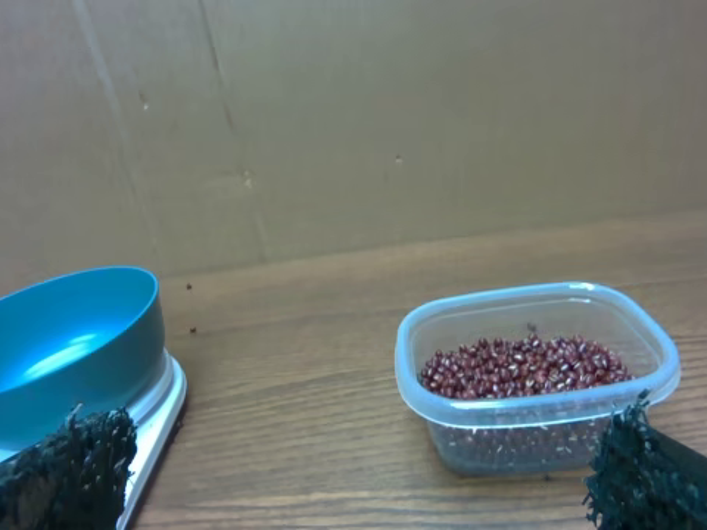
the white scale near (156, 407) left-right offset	0.164 m left
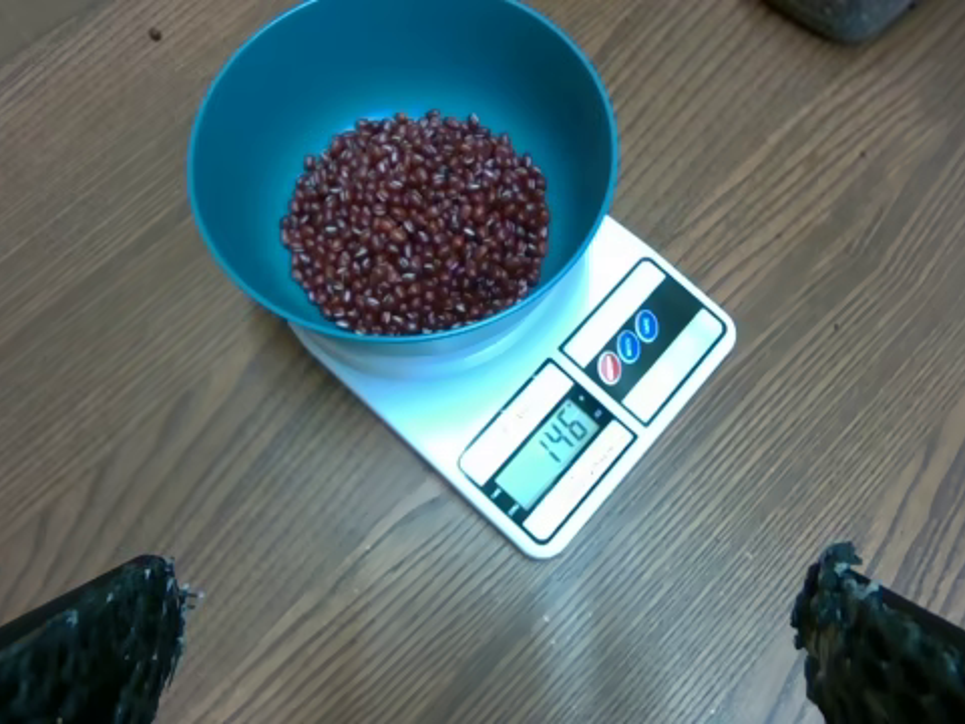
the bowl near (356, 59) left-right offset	0.066 m left
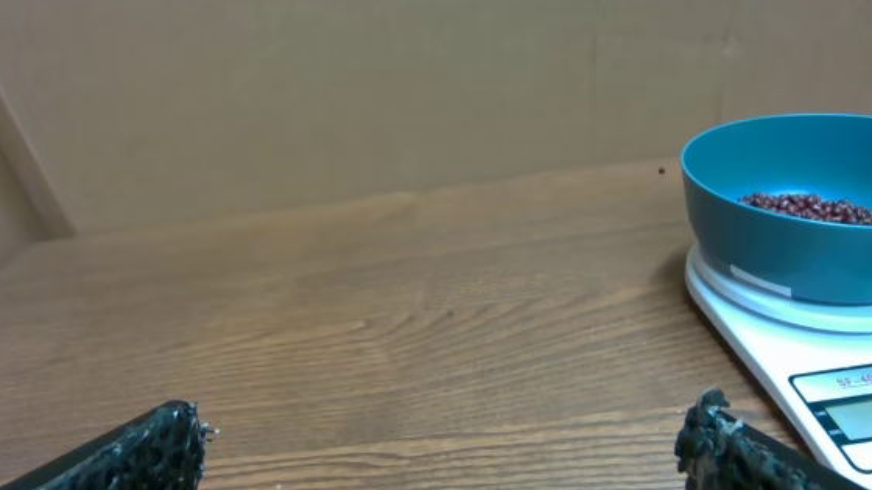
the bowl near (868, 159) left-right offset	0.290 m right
